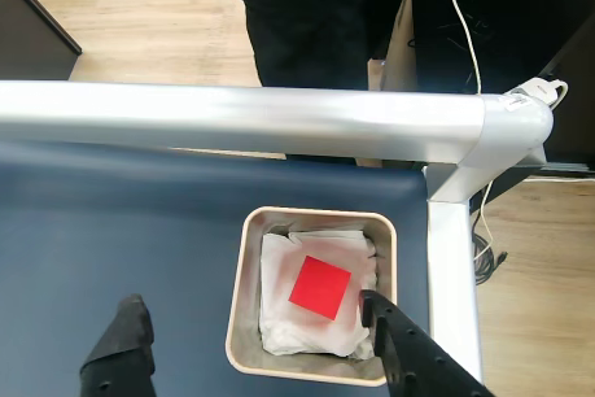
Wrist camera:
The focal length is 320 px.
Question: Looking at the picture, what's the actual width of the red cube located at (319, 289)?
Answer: It measures about 2.7 cm.

